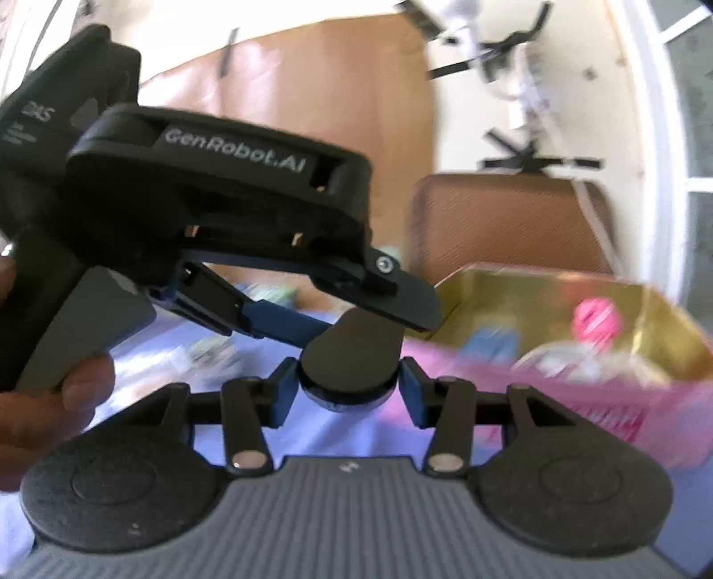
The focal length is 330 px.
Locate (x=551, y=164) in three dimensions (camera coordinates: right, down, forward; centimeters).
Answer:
(32.5, -18.7, 43.3)

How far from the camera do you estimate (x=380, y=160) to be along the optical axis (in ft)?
1.656

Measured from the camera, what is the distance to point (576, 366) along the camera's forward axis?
0.227 metres

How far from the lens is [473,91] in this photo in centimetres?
43.9

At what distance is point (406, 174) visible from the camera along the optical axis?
0.502m

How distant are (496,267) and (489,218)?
0.078m

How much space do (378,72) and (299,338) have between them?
18.99 inches

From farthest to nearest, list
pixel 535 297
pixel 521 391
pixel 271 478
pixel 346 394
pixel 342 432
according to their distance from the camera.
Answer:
pixel 535 297
pixel 342 432
pixel 346 394
pixel 521 391
pixel 271 478

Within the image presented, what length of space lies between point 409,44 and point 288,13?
0.246 m

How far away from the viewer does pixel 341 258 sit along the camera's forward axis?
0.281ft

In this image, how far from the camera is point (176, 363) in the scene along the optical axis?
324 millimetres

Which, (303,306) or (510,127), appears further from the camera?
(303,306)

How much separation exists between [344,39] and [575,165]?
446mm

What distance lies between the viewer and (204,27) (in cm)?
49.3

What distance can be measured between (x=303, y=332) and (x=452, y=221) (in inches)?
15.31

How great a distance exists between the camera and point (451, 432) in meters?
0.063

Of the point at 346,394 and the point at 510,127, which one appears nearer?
the point at 346,394

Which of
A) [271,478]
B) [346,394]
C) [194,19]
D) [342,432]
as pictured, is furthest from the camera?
[194,19]

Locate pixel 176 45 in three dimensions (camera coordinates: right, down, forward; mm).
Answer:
(-396, -528, 514)

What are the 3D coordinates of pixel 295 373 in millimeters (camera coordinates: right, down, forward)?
(-20, 34, 113)

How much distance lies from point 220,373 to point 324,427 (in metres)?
0.127

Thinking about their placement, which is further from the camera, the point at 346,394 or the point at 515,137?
the point at 515,137

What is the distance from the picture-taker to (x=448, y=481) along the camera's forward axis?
5.0cm
